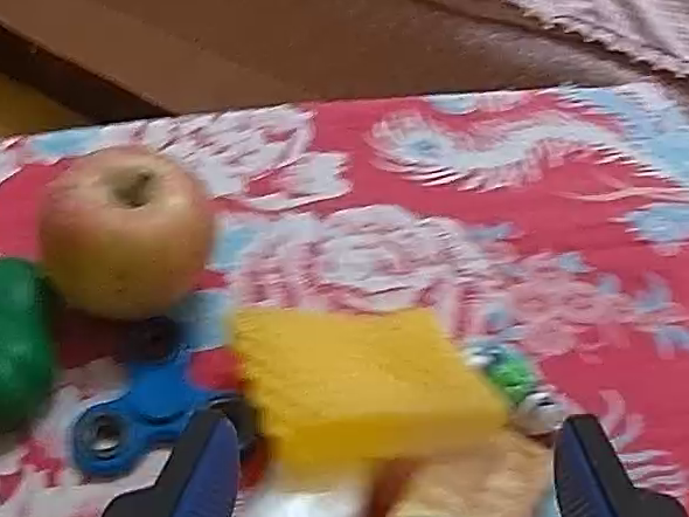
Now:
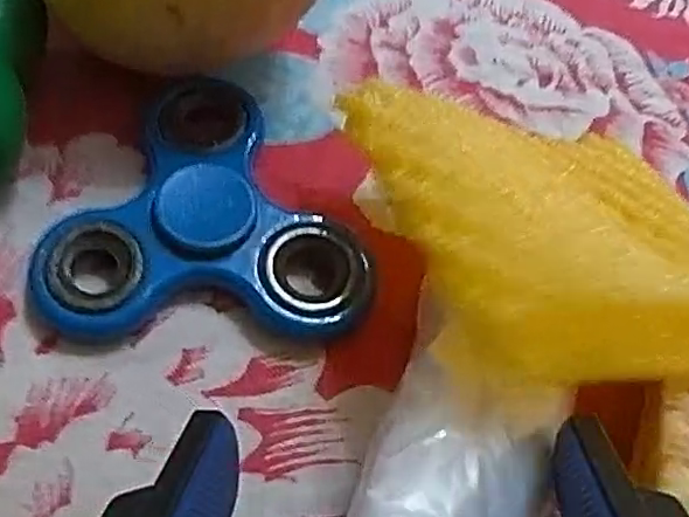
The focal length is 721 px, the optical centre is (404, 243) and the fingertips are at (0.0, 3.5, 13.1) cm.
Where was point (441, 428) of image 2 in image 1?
[274, 493]
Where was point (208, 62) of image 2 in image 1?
[152, 311]
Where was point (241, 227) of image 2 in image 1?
[181, 404]
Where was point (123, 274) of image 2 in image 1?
[121, 437]
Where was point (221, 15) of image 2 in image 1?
[146, 290]
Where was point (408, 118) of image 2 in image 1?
[257, 332]
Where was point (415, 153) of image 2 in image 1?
[257, 354]
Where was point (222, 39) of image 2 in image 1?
[152, 301]
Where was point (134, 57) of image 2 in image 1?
[110, 313]
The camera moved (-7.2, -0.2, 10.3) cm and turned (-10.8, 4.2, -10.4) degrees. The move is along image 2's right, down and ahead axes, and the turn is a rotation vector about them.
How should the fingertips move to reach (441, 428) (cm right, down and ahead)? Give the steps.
In image 1: (274, 493)
Lens distortion: too large to triangulate
Depth ≈ 11.2 cm
Right of the camera = (x - centre x) * depth / focal length = (441 - 404) * 11.2 / 721 = 0.6 cm
Down from the camera = (y - centre y) * depth / focal length = (428 - 243) * 11.2 / 721 = 2.9 cm
Offset = (right, down, depth) - fingertips = (0.6, 2.9, 11.2) - (0.0, 3.5, 13.1) = (0.6, -0.6, -1.9) cm
Between the fingers? maybe
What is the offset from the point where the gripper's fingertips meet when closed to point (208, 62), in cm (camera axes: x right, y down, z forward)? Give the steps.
In image 1: (152, 311)
Lens distortion: too large to triangulate
Depth ≈ 15.4 cm
Right of the camera ≈ -4.4 cm
Down from the camera ≈ -4.1 cm
Offset = (right, down, depth) - fingertips = (-4.4, -4.1, 15.4) - (0.0, 3.5, 13.1) = (-4.4, -7.6, 2.3) cm
Between the fingers? no
